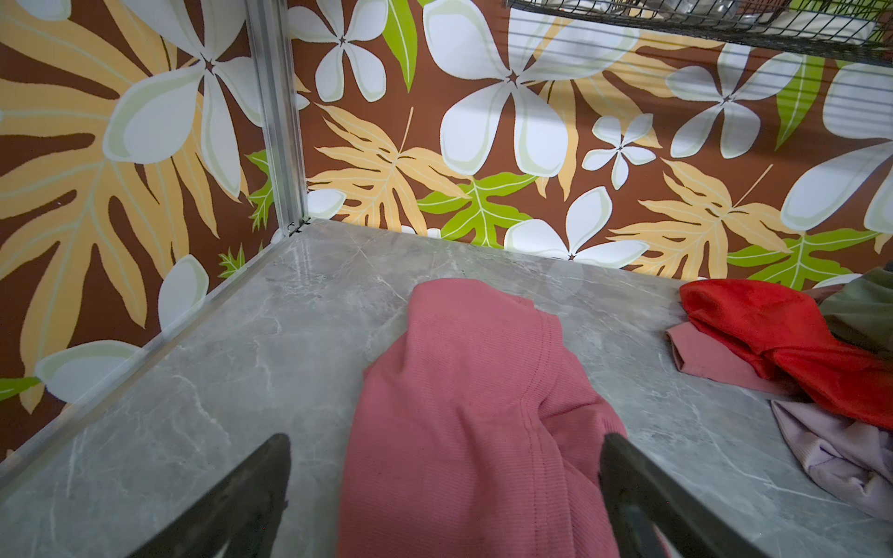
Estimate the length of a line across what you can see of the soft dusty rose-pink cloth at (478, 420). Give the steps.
Actual size ≈ 17.8 cm
Edge pixels: (354, 415), (624, 428)
Size in the image = √((624 − 354)² + (428 − 415)²) = 270 px
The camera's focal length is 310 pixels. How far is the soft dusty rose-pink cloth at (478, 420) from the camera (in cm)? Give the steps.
Distance = focal length × actual size ÷ size in the image = 310 × 17.8 ÷ 270 = 20.4 cm
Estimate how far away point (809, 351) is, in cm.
29.6
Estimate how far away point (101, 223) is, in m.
0.26
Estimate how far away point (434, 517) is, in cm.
17.1
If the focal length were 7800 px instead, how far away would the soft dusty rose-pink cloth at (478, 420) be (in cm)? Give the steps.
Distance = focal length × actual size ÷ size in the image = 7800 × 17.8 ÷ 270 = 514.2 cm
